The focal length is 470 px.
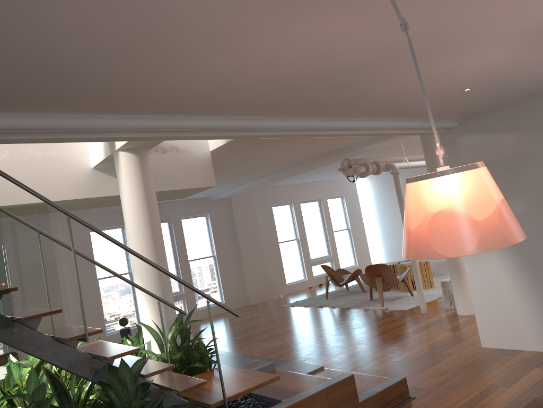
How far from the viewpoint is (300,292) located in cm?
1187

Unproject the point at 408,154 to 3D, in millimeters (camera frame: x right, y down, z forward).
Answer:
(3126, -1135, 10764)

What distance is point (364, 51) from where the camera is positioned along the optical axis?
7.71ft

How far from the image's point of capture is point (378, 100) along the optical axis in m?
3.40

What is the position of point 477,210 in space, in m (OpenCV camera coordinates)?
(0.56, 0.02, 1.29)

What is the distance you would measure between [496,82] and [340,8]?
86.1 inches

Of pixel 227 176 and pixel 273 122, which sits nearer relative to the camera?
pixel 273 122

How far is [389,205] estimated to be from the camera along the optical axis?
46.4 feet

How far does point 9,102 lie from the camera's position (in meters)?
2.15

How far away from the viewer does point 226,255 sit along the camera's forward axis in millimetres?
11271

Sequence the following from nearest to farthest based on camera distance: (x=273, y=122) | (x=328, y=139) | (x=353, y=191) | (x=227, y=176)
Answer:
(x=273, y=122), (x=328, y=139), (x=227, y=176), (x=353, y=191)

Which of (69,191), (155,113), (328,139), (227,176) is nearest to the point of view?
(155,113)

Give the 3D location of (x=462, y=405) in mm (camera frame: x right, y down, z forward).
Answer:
(1456, 1533, 3583)

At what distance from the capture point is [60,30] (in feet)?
5.25

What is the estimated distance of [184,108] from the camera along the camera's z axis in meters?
2.72

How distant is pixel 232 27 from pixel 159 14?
0.31m

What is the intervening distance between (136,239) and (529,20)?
3417 mm

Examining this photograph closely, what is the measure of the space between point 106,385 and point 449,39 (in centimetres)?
277

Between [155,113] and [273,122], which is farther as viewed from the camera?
[273,122]

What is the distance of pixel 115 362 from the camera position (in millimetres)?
3379

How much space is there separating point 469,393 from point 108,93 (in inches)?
137

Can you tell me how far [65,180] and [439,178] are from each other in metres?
4.26

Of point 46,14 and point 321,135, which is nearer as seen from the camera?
point 46,14
